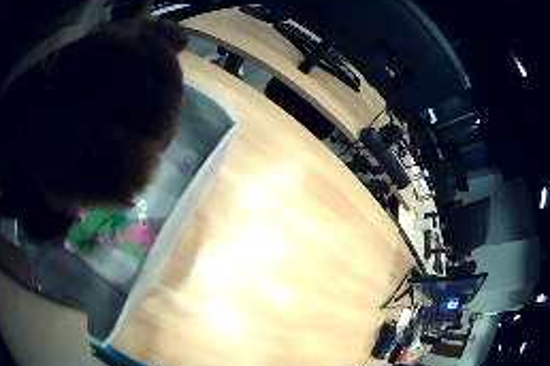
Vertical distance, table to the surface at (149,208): 2.6 centimeters.
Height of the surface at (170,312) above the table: 0.0 centimeters.
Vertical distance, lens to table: 33.2 centimeters.
